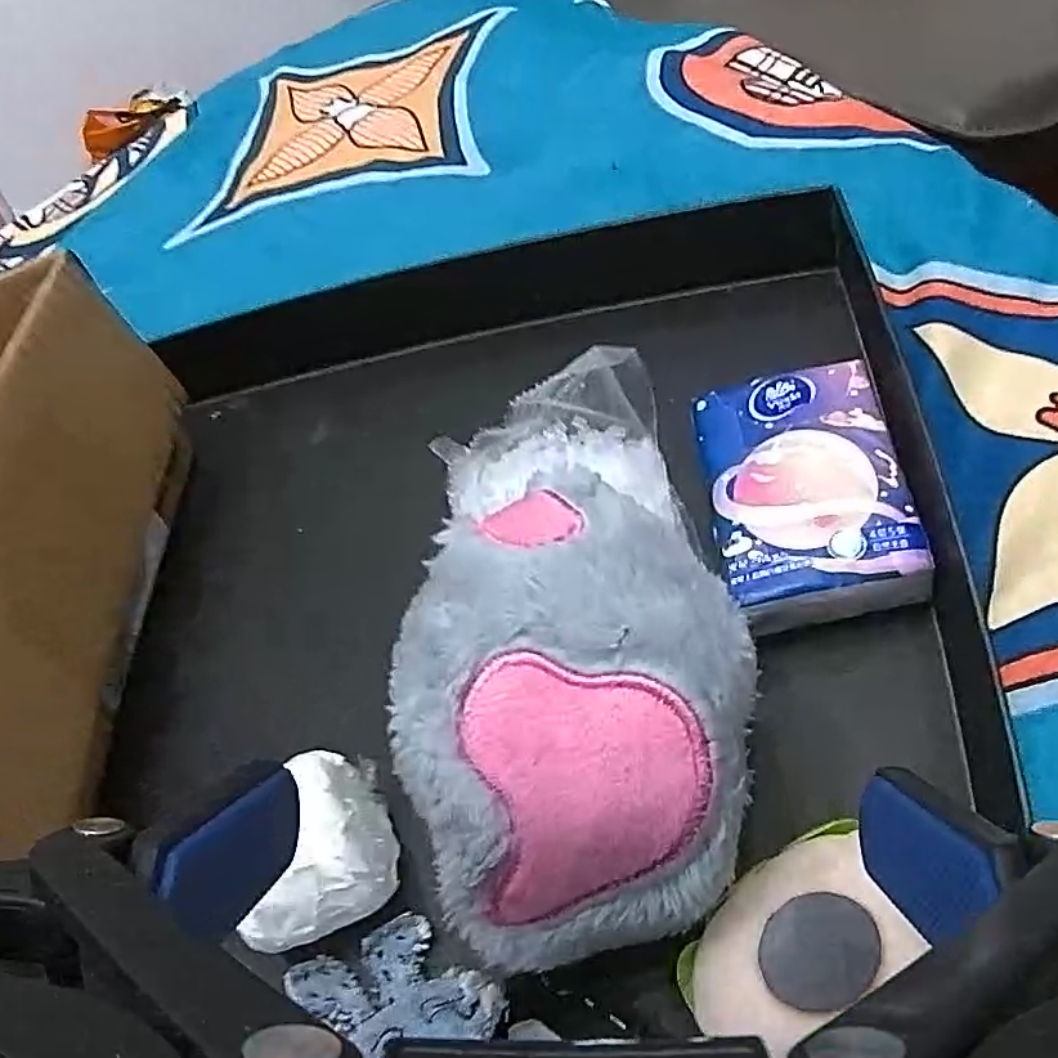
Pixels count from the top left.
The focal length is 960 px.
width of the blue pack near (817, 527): 4.9 cm.
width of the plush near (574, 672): 6.7 cm.
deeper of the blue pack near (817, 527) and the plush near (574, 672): The blue pack.
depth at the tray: 30.6 cm.
